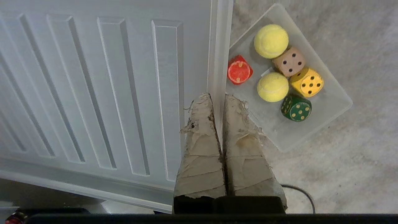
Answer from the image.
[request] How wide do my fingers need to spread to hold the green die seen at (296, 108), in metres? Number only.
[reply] 0.064
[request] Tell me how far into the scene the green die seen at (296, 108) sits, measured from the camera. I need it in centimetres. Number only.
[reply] 44.3
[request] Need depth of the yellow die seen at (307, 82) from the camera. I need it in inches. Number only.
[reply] 16.5
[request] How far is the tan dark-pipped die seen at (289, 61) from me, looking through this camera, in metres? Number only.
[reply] 0.405
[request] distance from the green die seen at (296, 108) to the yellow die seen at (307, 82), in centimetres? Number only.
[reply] 6.0
